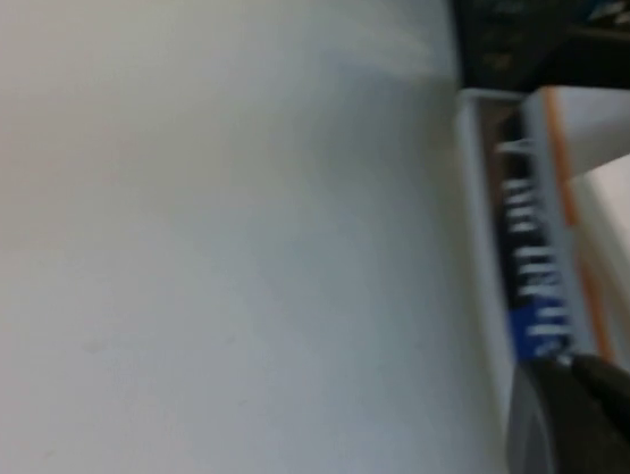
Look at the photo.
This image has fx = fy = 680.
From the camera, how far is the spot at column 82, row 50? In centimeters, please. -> 37.2
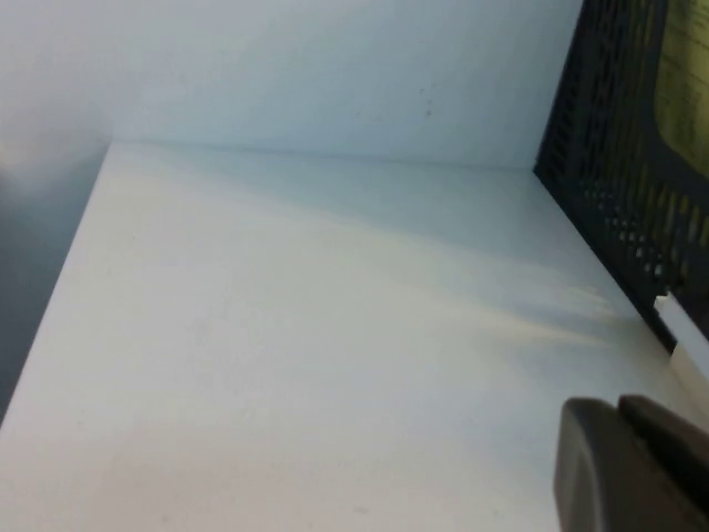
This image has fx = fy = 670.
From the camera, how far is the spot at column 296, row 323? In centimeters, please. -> 39.9
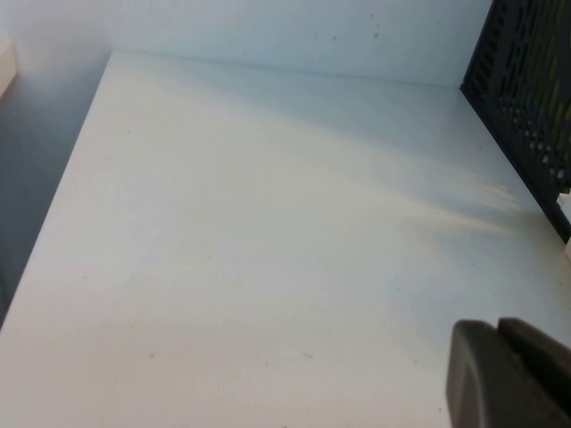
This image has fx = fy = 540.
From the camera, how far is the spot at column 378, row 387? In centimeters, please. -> 28.5
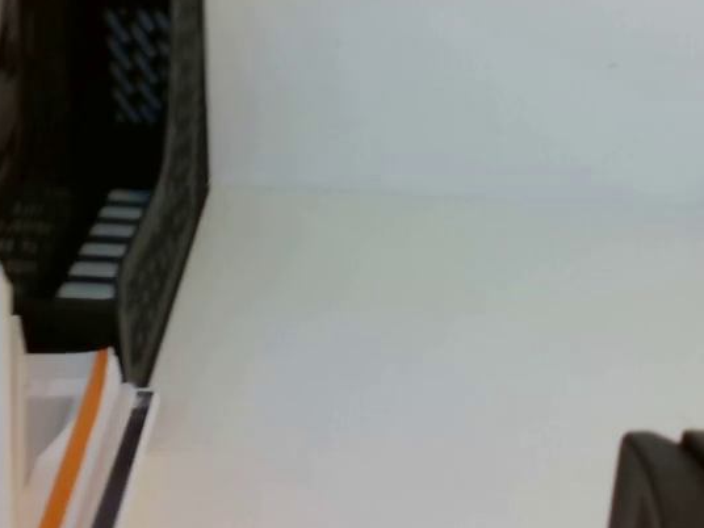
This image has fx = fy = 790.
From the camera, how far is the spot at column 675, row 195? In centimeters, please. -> 67.7
